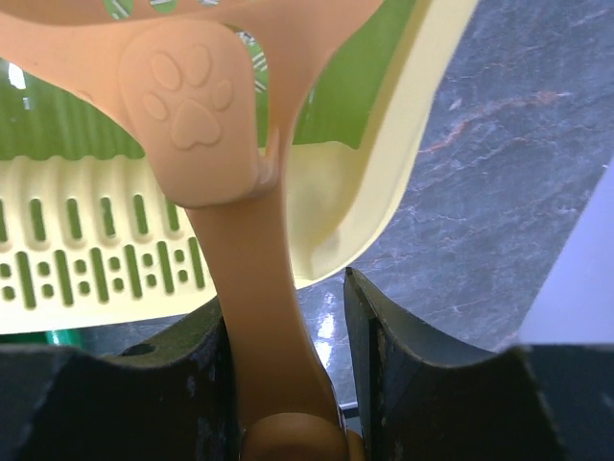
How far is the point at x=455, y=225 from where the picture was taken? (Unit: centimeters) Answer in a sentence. The point at x=455, y=225 is at a depth of 32cm.
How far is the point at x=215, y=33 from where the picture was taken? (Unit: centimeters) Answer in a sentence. The point at x=215, y=33 is at a depth of 6cm.
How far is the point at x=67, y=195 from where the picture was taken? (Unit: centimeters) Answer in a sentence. The point at x=67, y=195 is at a depth of 14cm.
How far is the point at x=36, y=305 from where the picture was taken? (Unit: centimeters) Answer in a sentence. The point at x=36, y=305 is at a depth of 15cm.
